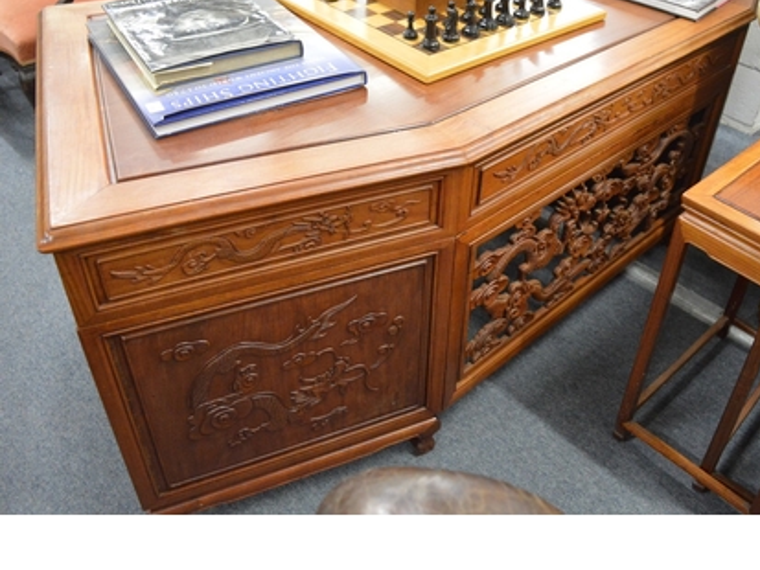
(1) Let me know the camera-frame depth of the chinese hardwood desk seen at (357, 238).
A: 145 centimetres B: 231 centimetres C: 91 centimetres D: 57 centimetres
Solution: A
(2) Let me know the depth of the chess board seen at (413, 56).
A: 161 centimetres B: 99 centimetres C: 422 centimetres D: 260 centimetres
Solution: A
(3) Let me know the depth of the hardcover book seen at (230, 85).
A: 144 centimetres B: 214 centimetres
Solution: A
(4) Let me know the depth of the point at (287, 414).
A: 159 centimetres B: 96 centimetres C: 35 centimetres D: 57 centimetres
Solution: A
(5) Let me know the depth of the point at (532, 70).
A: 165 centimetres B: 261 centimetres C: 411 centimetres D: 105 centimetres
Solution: A
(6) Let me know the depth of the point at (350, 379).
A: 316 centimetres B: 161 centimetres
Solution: B
